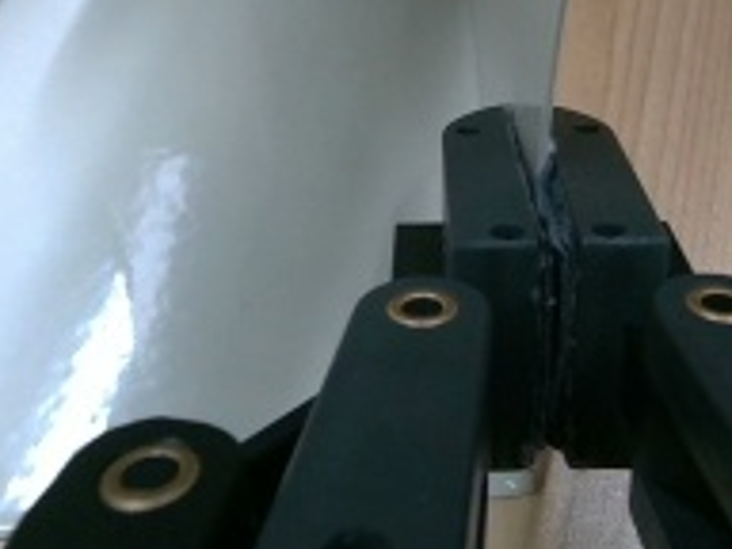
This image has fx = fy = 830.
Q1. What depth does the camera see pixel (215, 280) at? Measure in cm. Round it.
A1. Its depth is about 12 cm.

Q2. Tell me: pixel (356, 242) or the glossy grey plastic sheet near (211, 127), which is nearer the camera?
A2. It looks like pixel (356, 242) is nearer.

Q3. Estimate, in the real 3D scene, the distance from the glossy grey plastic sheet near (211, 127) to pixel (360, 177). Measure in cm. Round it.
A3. I'd say 3 cm.

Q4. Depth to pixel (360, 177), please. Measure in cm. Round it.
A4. I'd say 12 cm.

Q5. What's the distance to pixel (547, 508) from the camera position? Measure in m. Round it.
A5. I'd estimate 0.10 m.

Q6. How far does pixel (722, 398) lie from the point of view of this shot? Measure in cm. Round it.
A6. It's 6 cm away.

